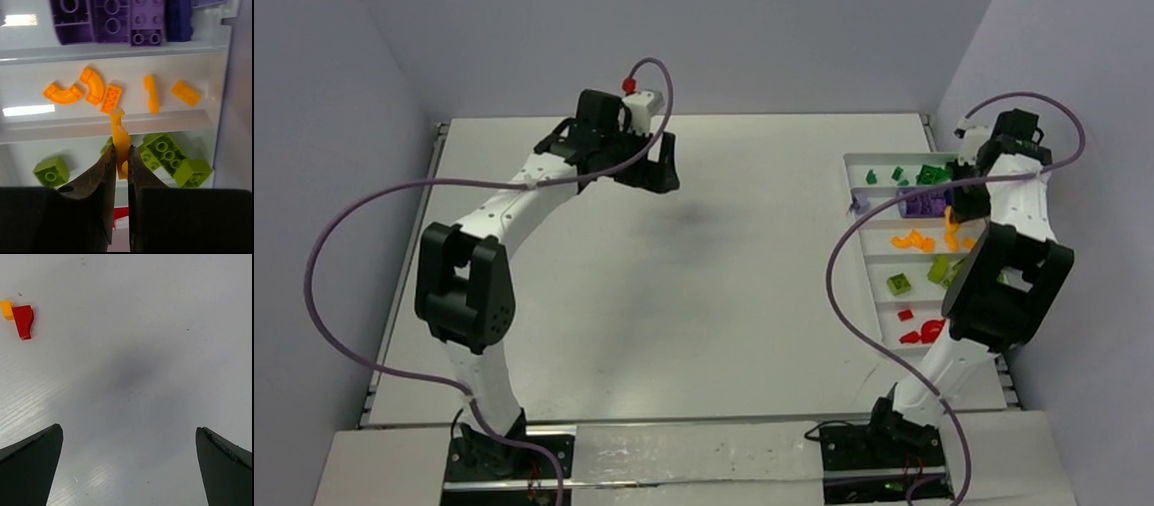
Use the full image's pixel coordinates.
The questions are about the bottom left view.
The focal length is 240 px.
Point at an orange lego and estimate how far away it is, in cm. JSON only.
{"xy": [5, 309], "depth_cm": 24.5}
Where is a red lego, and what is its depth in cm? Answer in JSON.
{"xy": [23, 320], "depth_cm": 25.2}
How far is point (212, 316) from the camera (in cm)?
32.4
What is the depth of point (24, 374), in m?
0.265
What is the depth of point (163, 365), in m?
0.308
